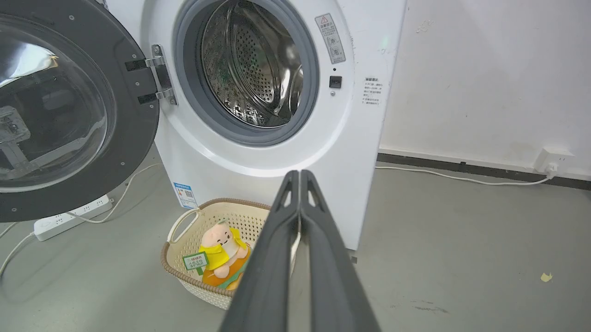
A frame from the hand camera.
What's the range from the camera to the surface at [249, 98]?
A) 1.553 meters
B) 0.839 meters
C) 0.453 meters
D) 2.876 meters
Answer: B)
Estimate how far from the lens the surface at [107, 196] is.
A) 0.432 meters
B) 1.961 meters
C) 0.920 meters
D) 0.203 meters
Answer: C)
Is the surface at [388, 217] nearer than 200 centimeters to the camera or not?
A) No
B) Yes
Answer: B)
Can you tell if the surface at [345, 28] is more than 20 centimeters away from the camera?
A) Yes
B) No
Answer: A)
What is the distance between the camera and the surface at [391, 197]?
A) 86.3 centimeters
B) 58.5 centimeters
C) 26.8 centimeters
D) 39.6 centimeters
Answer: A)
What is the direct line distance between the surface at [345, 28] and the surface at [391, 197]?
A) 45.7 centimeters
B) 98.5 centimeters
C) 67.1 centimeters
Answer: C)
